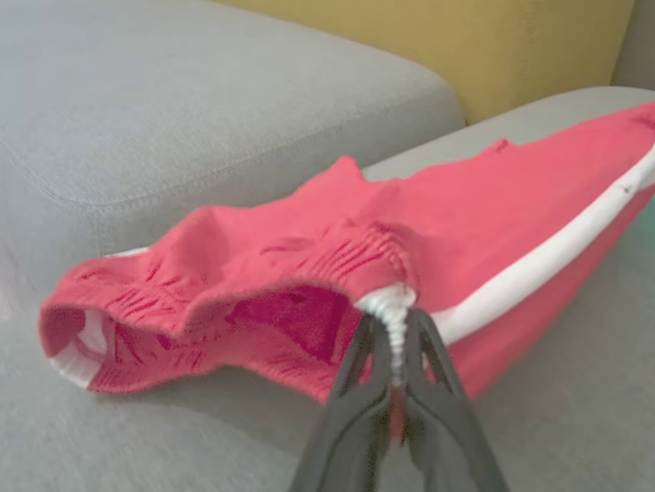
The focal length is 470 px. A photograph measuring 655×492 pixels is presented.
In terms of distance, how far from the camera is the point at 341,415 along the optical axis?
0.07 meters

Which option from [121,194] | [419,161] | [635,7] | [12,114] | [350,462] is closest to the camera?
[350,462]

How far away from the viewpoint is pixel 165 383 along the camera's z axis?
8.39 inches

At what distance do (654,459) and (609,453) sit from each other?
1.7 cm

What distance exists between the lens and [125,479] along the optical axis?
17.5cm

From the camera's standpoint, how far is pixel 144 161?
1.565ft

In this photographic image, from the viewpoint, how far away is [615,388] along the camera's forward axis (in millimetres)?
182

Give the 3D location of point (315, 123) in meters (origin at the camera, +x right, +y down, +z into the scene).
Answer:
(-0.012, -0.138, 0.554)

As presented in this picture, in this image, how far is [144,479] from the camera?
17.4 cm

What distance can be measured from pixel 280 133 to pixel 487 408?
41.5 cm

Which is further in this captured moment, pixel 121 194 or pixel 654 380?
pixel 121 194

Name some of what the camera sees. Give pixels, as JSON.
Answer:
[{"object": "garment", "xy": [470, 227]}]

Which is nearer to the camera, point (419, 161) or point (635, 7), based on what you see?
point (419, 161)

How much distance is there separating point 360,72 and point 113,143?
0.32 meters

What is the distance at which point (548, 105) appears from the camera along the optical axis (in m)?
0.52

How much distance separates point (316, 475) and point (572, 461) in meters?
0.14

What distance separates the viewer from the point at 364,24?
2.854ft

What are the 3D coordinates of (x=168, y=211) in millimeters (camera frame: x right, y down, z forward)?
(-144, -30, 459)
